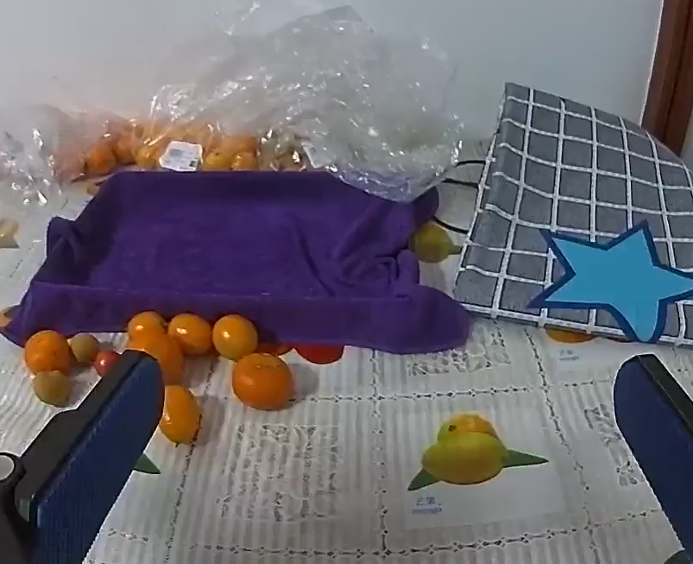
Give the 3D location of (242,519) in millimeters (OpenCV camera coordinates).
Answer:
(-64, 144, 295)

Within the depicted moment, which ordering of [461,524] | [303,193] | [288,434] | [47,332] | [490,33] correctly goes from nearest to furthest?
[461,524]
[288,434]
[47,332]
[303,193]
[490,33]

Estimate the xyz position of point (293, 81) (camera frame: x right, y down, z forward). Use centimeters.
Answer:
(-6.7, -24.2, 61.6)

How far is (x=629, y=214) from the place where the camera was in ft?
1.573

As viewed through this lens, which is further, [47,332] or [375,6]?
[375,6]

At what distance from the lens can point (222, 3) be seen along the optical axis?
0.600 metres

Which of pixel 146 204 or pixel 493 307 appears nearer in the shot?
pixel 493 307

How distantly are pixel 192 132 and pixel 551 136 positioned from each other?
43.8cm

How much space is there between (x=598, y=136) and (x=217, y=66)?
480 mm

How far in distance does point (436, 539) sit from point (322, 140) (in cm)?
43.5

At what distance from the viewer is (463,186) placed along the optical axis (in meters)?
0.588

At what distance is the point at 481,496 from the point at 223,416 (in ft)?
0.593

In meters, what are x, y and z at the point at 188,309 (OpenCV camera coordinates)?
(-0.124, 0.024, 0.406)

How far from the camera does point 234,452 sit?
33.7cm

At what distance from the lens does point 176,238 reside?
20.64 inches

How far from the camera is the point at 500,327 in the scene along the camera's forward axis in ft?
1.364

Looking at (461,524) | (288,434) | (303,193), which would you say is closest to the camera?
(461,524)

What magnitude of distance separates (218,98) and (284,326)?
37.2 centimetres

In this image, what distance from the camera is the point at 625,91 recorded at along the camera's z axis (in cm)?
65.3

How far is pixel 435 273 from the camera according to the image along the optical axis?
48.4 cm

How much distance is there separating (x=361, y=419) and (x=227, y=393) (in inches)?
3.89

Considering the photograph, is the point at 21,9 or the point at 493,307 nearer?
the point at 493,307

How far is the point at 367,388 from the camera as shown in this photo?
380mm
